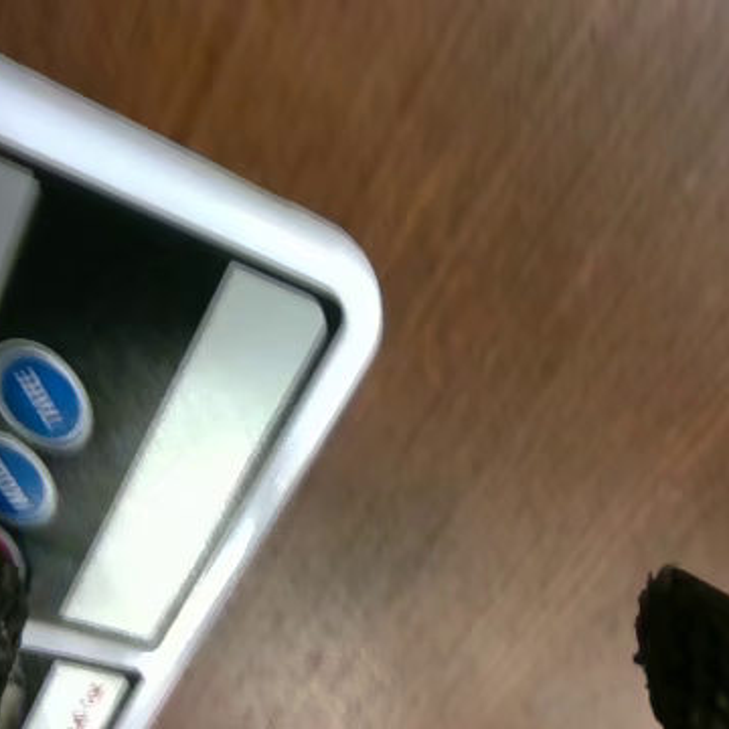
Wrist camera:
- pre-approach TCP alignment for the scale @ (39,335): left by 3.7 cm, up by 4.0 cm
